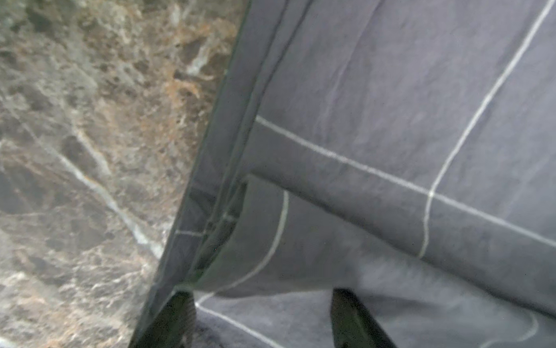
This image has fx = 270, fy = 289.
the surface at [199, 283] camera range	9.8cm
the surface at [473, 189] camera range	9.4cm
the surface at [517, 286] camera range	10.8cm
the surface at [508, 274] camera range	10.7cm
